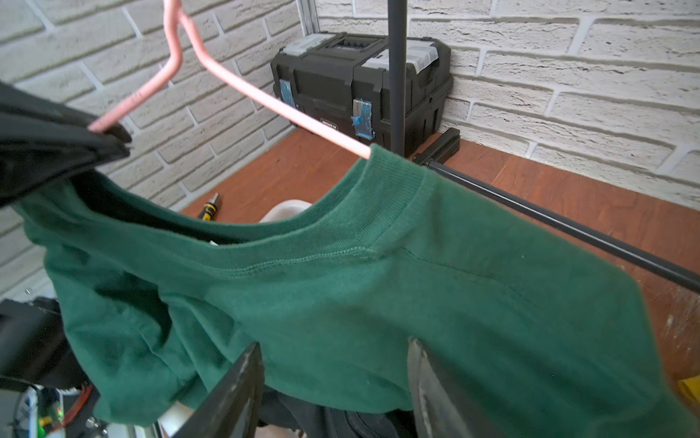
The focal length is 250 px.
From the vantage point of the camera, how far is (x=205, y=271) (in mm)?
163

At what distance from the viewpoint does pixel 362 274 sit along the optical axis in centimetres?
13.3

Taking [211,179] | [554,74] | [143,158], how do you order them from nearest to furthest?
[554,74], [143,158], [211,179]

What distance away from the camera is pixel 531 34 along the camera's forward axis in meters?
0.403

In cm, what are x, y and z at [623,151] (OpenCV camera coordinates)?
(47.0, -9.7, 40.3)

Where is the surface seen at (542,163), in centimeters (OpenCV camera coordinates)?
(41.3, -9.7, 49.3)

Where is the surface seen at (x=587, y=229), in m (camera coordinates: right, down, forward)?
(0.354, 0.020, 0.347)

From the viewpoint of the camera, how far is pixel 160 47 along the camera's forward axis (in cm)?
51.7

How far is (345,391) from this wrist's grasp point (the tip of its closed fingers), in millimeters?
112

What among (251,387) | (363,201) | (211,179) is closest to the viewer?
(251,387)

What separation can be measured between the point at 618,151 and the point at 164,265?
25.54 inches

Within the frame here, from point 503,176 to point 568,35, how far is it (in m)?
0.212

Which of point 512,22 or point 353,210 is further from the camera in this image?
point 512,22

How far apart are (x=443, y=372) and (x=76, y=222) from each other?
219mm

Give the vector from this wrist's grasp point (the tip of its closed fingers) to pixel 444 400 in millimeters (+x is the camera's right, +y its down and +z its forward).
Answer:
(29, -2, -27)

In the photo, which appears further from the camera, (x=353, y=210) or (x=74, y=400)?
(x=74, y=400)

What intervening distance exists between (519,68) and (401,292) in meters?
0.507

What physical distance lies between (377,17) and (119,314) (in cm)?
70.4

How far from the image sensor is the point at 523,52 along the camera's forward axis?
16.61 inches

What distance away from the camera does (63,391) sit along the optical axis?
349 mm

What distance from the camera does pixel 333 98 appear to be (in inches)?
21.17

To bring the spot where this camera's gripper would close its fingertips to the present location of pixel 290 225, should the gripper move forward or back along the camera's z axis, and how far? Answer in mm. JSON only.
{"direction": "forward", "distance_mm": 40}

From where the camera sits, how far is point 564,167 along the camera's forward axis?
471 mm

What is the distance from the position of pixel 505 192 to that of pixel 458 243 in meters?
0.382

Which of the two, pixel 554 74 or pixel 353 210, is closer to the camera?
pixel 353 210

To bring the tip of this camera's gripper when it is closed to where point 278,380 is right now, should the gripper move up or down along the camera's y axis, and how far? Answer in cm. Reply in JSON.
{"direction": "down", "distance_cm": 7.1}

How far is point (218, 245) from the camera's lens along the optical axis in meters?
0.154
